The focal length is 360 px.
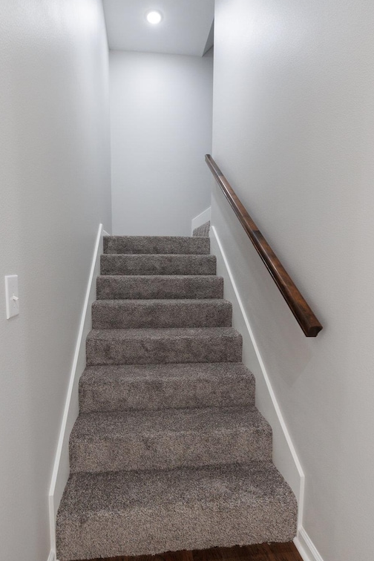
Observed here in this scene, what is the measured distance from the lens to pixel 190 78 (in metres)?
3.89

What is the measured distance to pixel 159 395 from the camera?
5.85ft

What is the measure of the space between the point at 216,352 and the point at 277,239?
77 cm

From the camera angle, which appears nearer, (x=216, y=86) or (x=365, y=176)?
(x=365, y=176)

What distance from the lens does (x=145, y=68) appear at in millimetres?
3796

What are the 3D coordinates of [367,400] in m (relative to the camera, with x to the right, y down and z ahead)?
(0.52, 0.35, 1.04)

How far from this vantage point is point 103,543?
1.30 metres

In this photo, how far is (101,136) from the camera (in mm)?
2799

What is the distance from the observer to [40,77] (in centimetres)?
117

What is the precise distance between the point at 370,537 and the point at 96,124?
2615mm

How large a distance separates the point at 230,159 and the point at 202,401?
1538mm

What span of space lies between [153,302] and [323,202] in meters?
1.28

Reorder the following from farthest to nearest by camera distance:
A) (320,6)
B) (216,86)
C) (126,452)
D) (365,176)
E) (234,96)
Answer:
(216,86)
(234,96)
(126,452)
(320,6)
(365,176)

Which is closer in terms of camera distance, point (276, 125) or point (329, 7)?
point (329, 7)

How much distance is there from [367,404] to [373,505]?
11.2 inches

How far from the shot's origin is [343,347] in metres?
1.16

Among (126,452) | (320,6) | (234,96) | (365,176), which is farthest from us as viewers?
(234,96)

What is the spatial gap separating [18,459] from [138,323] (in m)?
1.33

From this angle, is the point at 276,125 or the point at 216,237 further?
the point at 216,237

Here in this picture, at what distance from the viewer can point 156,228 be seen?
3999 millimetres

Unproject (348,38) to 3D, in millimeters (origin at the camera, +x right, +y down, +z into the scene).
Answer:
(488, -732, 1134)

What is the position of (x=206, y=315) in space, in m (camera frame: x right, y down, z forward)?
(0.12, 0.23, 2.30)

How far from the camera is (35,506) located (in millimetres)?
1089
